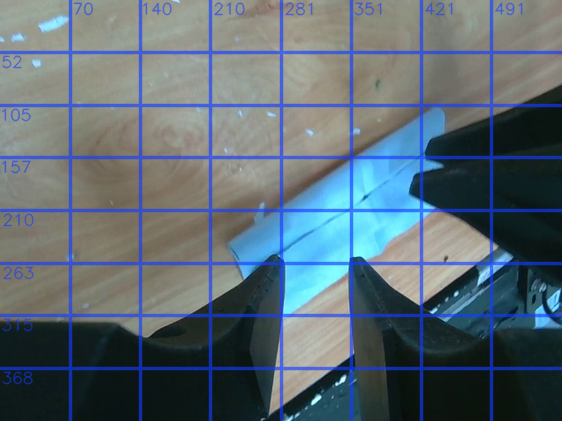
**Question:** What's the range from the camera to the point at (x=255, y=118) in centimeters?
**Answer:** 16.2 cm.

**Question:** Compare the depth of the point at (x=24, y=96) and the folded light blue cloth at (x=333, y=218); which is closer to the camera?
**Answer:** The point at (x=24, y=96).

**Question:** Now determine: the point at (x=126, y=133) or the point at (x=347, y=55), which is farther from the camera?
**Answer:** The point at (x=347, y=55).

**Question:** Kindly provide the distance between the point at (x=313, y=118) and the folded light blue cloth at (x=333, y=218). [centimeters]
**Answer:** 5.1 cm.

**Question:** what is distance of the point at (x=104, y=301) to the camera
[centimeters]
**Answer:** 15.7 cm.

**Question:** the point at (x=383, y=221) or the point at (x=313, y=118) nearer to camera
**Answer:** The point at (x=313, y=118).

